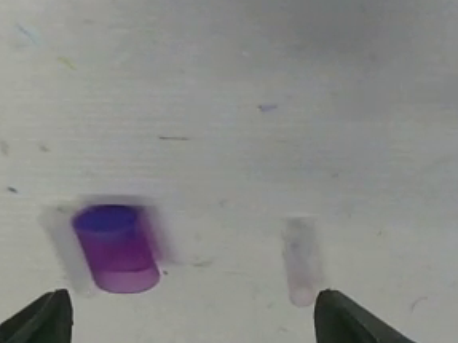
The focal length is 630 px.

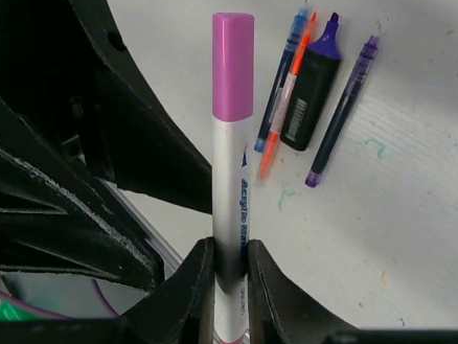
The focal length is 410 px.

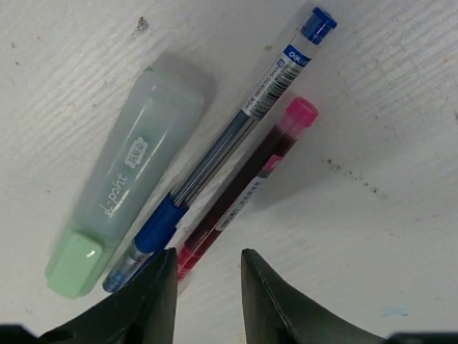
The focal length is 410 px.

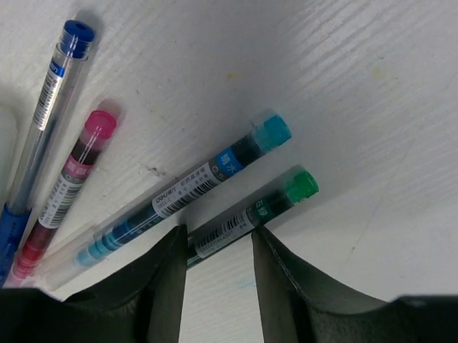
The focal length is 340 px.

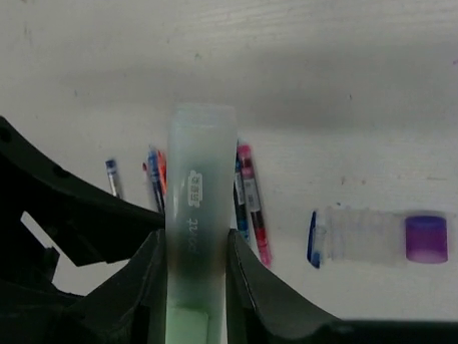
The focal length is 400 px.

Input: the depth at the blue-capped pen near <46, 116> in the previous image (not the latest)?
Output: About 10.9 cm.
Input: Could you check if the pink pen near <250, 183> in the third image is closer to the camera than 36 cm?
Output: yes
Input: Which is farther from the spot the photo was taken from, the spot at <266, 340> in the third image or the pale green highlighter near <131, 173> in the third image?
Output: The pale green highlighter near <131, 173> in the third image, by depth.
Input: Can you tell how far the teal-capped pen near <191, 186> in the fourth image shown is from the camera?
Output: It's roughly 12.7 cm from the lens.
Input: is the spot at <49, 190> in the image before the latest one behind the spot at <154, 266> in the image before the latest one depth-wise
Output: yes
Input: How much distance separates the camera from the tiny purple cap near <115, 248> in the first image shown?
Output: Close to 21.9 cm.
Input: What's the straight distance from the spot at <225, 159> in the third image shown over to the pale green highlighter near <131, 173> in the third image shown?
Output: It's about 3.5 cm.
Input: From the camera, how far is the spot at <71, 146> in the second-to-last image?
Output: 12.5 cm.
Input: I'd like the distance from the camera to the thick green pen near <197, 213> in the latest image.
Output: The thick green pen near <197, 213> in the latest image sits about 14.1 cm away.
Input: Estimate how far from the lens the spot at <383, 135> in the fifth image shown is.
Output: 29.5 cm from the camera.
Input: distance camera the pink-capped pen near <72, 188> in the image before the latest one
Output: Estimated at 12.8 cm.
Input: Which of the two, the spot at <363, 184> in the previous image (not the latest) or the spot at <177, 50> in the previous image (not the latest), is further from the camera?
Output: That's the spot at <363, 184> in the previous image (not the latest).
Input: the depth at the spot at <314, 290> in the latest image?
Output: 35.9 cm, roughly.
